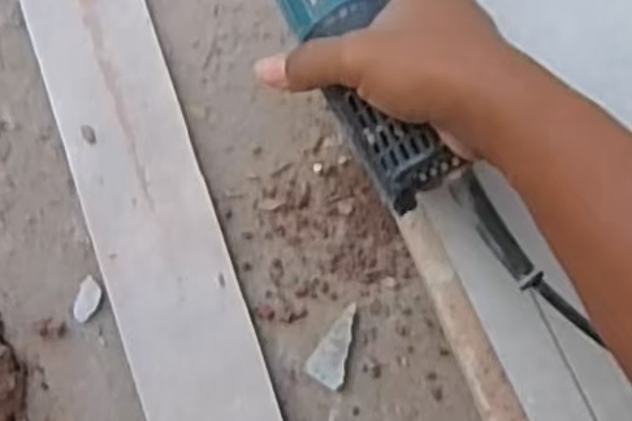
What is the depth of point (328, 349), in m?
0.609
